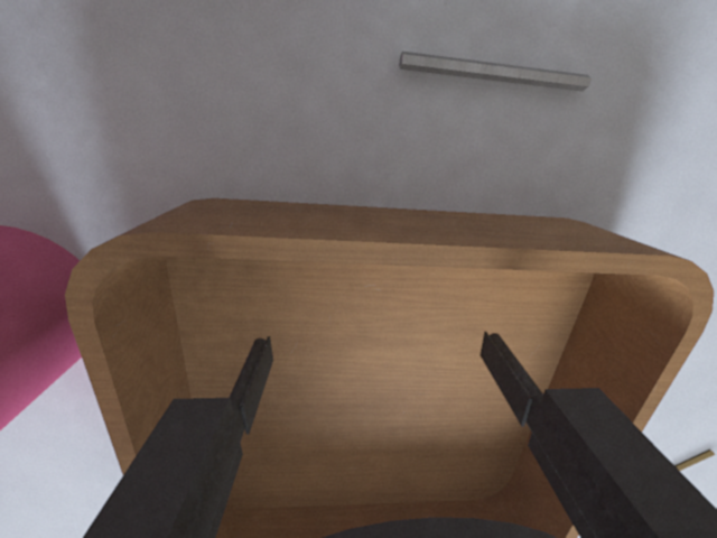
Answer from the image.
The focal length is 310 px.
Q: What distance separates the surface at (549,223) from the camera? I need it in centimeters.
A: 13.6 centimeters
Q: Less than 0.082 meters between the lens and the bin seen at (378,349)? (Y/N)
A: N
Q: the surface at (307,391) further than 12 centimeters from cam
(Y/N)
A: Y
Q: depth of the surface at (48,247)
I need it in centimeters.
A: 13.3 centimeters
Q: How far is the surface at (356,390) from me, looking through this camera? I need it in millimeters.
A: 181 millimeters
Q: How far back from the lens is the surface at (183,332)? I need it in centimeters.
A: 15.7 centimeters
